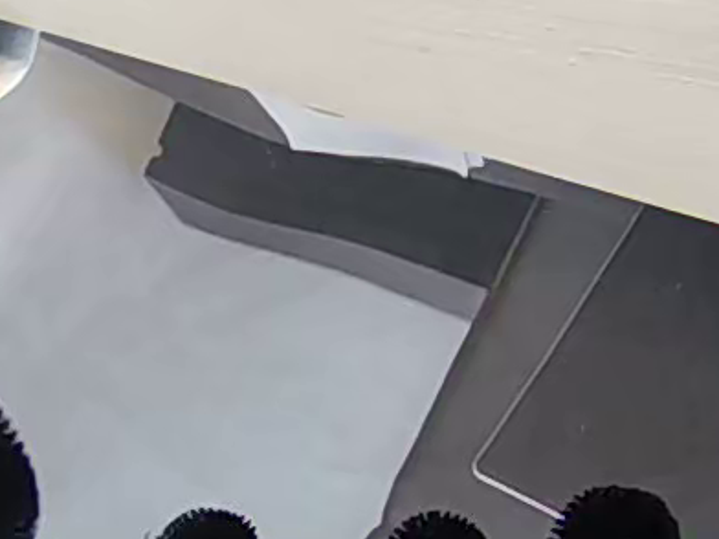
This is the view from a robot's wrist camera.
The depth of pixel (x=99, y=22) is 66 cm.
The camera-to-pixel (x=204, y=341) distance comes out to 72 cm.
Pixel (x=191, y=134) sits 83 cm from the camera.
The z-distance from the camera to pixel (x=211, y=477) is 64 cm.
